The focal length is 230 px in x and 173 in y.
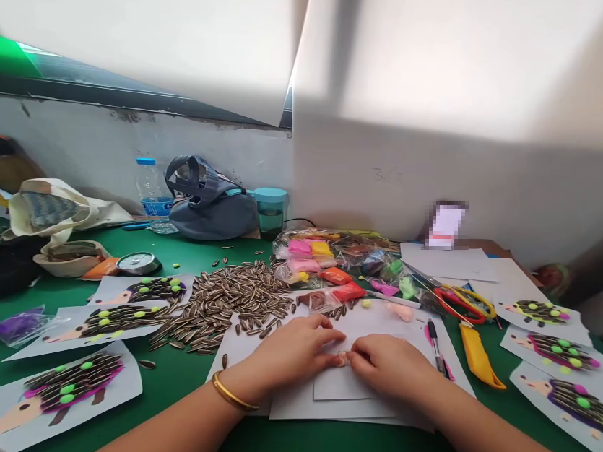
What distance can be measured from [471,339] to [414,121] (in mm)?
540

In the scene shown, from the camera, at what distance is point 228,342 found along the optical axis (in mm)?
345

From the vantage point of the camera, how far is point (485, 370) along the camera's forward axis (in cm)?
26.9

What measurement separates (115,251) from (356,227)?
1.902 feet

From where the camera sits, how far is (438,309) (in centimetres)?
38.0

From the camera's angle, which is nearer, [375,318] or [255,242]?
[375,318]

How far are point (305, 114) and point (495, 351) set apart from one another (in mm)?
670

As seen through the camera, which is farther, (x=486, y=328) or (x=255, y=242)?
(x=255, y=242)

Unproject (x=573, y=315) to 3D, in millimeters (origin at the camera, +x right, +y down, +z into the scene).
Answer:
(511, 222, 342)

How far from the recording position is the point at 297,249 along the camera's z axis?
19.48 inches

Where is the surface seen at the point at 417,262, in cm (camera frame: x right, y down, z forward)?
(28.6, 12.0, 52.5)

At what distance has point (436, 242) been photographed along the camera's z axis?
581 mm

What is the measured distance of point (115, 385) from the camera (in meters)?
0.29

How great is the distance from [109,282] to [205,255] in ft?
0.54

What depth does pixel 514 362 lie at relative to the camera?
29.7cm

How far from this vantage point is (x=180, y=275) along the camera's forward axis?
0.47 meters

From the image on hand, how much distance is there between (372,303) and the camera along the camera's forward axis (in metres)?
0.41

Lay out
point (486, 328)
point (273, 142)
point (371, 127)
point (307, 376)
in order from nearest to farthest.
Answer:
point (307, 376) < point (486, 328) < point (371, 127) < point (273, 142)

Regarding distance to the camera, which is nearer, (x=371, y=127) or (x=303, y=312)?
(x=303, y=312)

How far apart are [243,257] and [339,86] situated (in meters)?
0.49

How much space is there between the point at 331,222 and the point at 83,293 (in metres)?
0.54

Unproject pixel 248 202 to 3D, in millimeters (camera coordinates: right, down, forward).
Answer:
(-122, -73, 592)

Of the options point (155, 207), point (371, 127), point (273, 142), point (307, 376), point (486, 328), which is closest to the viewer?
point (307, 376)
